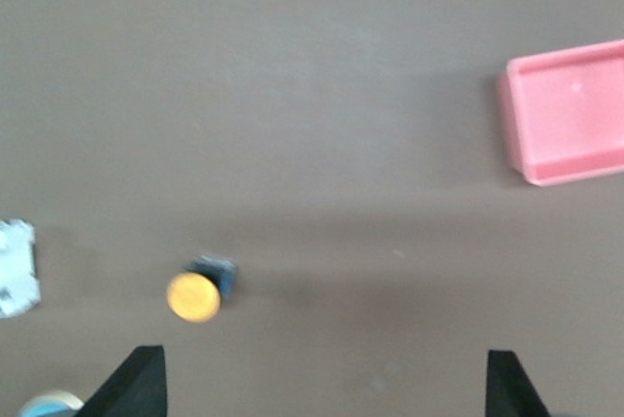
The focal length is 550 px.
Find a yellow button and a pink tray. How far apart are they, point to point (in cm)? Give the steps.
Yellow button: at (192, 297), depth: about 45.6 cm
Pink tray: at (595, 109), depth: about 53.3 cm
Offset across the image: about 40.4 cm
Depth offset = 53.3 - 45.6 = 7.7 cm
Distance = sqrt(offset across the image^2 + depth offset^2) = sqrt(40.4^2 + 7.7^2) = 41.1 cm
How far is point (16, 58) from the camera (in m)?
0.51
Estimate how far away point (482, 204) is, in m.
0.54
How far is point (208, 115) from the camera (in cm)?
52.0
